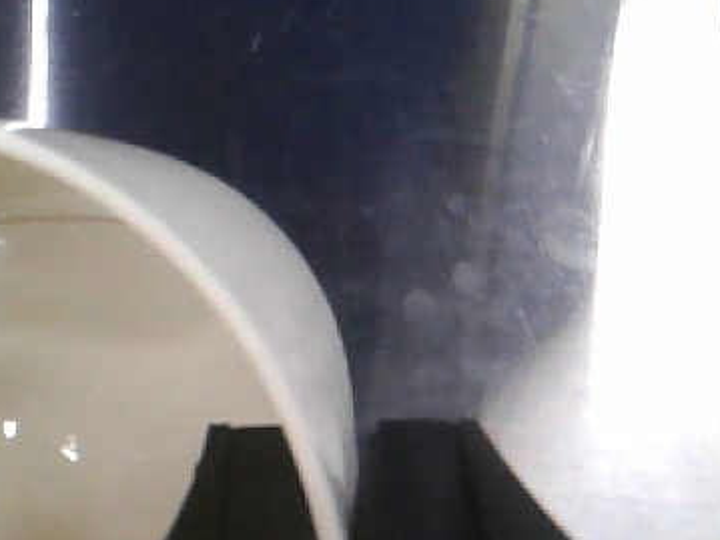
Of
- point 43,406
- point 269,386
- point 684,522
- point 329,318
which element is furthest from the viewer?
point 684,522

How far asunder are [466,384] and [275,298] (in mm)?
199

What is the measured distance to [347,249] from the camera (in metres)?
0.305

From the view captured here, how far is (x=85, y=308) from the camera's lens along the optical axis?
0.170 meters

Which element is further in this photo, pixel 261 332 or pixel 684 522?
pixel 684 522

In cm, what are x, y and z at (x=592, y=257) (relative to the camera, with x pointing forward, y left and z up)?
(31.3, -7.3, 0.4)

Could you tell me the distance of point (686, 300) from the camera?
31.1 centimetres

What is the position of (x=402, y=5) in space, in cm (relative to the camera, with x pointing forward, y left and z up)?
(33.7, -1.4, 9.1)

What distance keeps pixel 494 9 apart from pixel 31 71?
6.15 inches

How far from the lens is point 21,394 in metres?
0.169

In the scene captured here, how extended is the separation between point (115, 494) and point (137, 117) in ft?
0.552

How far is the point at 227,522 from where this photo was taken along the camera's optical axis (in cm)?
9.3

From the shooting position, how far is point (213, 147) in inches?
12.23

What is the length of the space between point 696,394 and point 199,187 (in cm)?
22.5

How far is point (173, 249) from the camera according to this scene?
0.290 feet

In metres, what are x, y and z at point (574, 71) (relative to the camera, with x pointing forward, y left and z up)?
(0.335, -0.073, 0.067)

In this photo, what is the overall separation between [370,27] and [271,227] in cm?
21.0

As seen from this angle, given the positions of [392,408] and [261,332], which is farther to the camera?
[392,408]

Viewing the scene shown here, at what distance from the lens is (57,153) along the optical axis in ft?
0.302

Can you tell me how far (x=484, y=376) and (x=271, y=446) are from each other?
0.200 meters

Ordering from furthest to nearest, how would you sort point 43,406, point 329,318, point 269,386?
point 43,406 → point 329,318 → point 269,386

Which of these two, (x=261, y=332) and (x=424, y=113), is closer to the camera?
(x=261, y=332)

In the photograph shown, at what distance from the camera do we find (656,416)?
29.9cm
